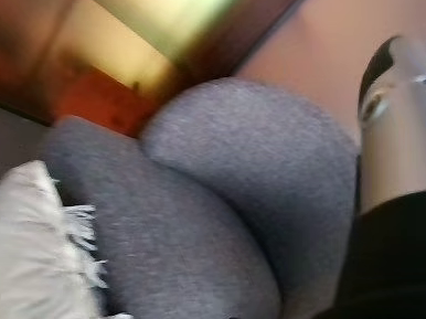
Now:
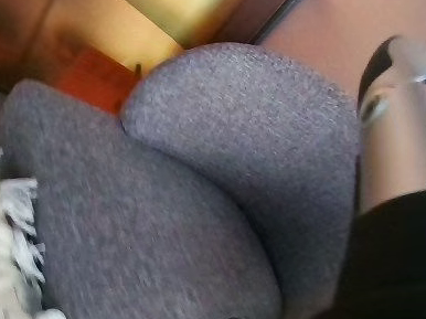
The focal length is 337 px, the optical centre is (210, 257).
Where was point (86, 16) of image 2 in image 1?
[90, 40]
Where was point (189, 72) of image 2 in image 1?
[201, 103]
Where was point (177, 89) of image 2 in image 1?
[191, 118]
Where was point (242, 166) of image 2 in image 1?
[242, 178]
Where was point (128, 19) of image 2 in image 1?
[128, 42]
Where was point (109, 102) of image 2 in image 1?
[108, 116]
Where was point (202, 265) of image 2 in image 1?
[220, 268]
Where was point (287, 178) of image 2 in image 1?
[281, 188]
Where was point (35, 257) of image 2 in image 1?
[98, 269]
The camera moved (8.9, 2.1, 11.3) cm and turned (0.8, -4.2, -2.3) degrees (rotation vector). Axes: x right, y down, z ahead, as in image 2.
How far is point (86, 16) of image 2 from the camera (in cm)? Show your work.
Match in image 1: (90, 40)
Lens distortion: small
Corrected for the turn = (90, 40) rotated by (-0.8, 4.2, 2.3) degrees = (126, 47)
Shift in x = 126 − 86 = 40 px
Pixels from centre = 126 − 210 = -84 px
Depth = (focal length × move right − pixels from centre × move ahead) / shift = (337 × 8.9 − (-84) × 11.3) / 40 = (2999.3 − (-949.2)) / 40 = 3948.5 / 40 = 98.7 cm
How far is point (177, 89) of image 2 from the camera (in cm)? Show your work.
Match in image 1: (191, 118)
Lens distortion: small
Corrected for the turn = (191, 118) rotated by (-0.8, 4.2, 2.3) degrees = (221, 123)
Shift in x = 221 − 177 = 44 px
Pixels from centre = 221 − 210 = 11 px
Depth = (focal length × move right − pixels from centre × move ahead) / shift = (337 × 8.9 − 11 × 11.3) / 44 = (2999.3 − 124.3) / 44 = 2875 / 44 = 65.3 cm
